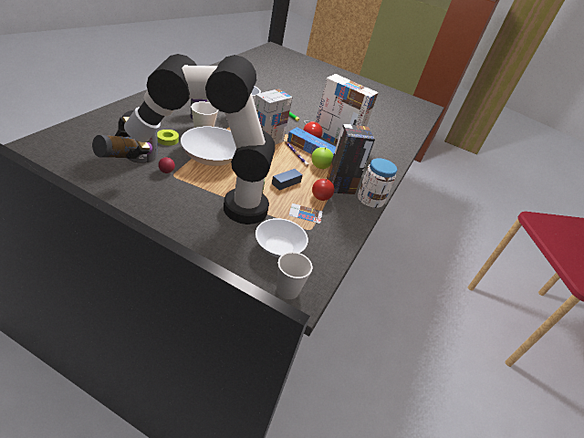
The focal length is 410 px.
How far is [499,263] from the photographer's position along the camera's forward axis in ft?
6.85

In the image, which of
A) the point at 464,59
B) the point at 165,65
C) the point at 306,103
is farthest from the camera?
the point at 464,59

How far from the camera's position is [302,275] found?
0.87 metres

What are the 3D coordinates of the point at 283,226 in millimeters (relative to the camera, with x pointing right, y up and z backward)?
(-21, -19, -1004)

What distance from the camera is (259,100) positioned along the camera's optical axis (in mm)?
1218

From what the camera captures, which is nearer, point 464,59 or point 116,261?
point 116,261

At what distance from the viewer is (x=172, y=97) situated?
0.85 m

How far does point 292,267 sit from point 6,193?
581 millimetres

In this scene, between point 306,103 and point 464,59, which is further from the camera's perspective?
point 464,59

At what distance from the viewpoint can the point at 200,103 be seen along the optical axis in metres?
1.29

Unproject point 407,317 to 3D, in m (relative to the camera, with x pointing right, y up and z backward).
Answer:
(0.484, -0.411, -1.702)

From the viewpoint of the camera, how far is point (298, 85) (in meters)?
1.74

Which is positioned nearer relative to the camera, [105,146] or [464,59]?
[105,146]

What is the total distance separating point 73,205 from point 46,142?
21.60 inches

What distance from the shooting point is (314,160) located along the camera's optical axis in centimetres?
124.5

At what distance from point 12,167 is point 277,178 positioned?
622 mm

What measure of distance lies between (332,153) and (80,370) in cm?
96.6

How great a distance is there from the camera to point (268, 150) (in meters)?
0.92

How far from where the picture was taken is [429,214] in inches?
90.25

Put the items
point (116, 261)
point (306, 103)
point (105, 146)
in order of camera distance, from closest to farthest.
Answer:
1. point (116, 261)
2. point (105, 146)
3. point (306, 103)

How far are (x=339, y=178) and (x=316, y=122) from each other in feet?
1.01

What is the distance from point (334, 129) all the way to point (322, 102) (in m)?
0.10

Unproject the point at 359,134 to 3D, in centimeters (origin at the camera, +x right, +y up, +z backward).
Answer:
(18.2, 22.6, -108.9)
